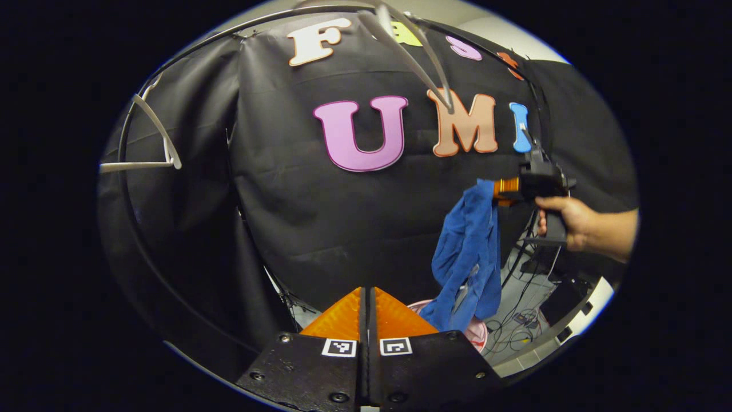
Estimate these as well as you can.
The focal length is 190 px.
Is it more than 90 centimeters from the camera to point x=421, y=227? no
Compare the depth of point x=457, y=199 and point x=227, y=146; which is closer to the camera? point x=227, y=146
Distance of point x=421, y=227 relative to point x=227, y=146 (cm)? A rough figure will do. approximately 78 centimeters
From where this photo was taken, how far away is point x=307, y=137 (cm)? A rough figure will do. approximately 52 centimeters
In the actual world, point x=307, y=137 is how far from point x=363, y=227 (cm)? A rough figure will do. approximately 40 centimeters
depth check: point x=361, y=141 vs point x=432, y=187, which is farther point x=432, y=187
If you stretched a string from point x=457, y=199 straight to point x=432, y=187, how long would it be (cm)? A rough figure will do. approximately 13 centimeters
